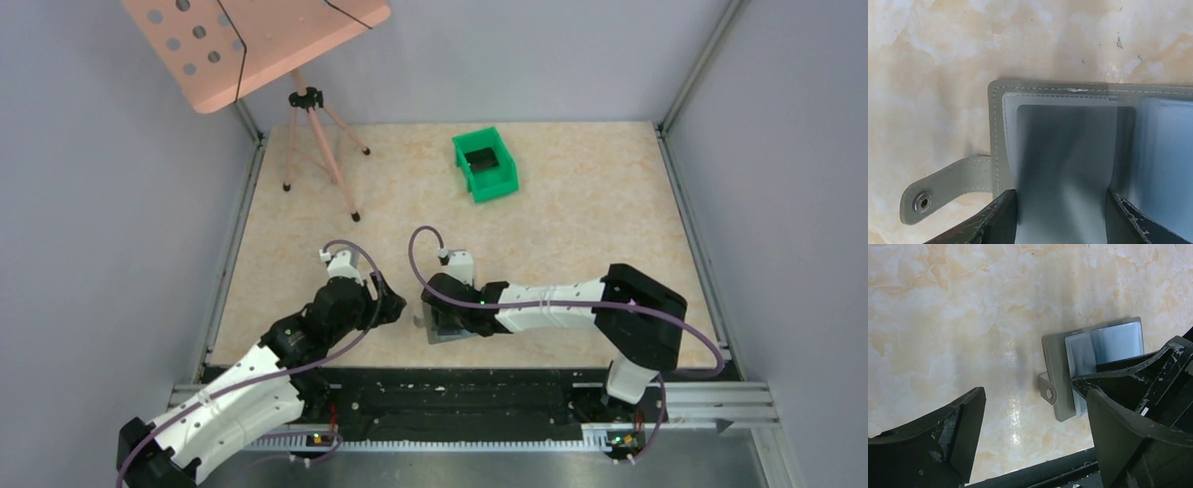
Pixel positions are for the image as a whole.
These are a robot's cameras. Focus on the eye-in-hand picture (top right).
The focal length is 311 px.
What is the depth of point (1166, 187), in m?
0.14
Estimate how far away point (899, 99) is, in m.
0.17
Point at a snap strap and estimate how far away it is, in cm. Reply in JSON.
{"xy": [941, 190], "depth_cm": 16.2}
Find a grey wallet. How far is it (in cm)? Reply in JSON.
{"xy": [1166, 94], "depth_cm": 13.8}
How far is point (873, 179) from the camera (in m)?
0.19
